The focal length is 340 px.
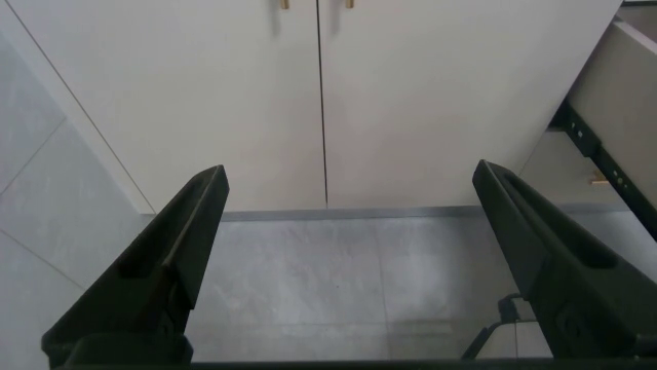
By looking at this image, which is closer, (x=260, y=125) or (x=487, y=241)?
(x=260, y=125)

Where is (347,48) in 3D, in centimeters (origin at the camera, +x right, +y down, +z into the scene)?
(3.0, -19.4, 45.9)

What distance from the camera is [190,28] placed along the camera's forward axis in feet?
1.431

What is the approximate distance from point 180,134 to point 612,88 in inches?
26.04

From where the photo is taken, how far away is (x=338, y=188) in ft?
2.261

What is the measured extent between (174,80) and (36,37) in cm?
17.7

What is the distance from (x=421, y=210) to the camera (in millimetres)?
843

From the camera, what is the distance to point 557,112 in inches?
22.49

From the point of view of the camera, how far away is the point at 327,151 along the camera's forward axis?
1.989 feet

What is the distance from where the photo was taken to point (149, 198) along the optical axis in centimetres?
70.6

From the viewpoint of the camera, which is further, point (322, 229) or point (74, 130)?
point (322, 229)

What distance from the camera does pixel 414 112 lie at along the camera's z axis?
0.542m

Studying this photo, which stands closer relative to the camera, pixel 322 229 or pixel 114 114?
pixel 114 114

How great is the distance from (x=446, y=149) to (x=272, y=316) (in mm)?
482

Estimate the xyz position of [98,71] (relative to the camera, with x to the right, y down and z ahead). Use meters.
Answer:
(-0.333, -0.173, 0.482)

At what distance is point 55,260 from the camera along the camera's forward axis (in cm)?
54.5

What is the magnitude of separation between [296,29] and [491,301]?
25.75 inches
